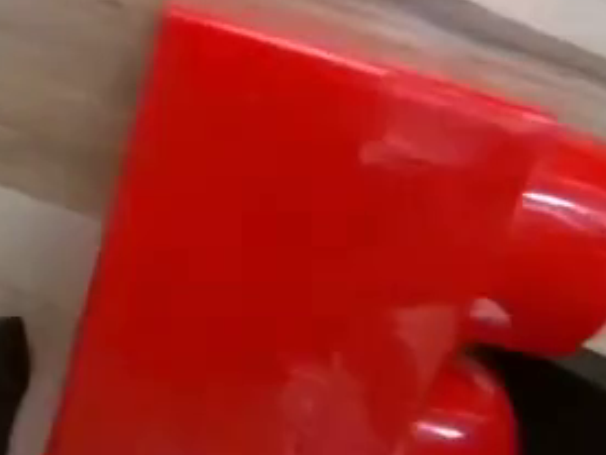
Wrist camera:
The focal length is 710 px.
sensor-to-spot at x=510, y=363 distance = 3.9 in
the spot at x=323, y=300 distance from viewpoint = 3.0 in
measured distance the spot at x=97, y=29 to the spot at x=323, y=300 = 1.7 in
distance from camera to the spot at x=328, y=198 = 2.8 in
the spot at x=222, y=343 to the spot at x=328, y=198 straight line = 0.7 in
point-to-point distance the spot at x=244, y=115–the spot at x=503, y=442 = 2.1 in
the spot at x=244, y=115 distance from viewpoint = 2.7 in
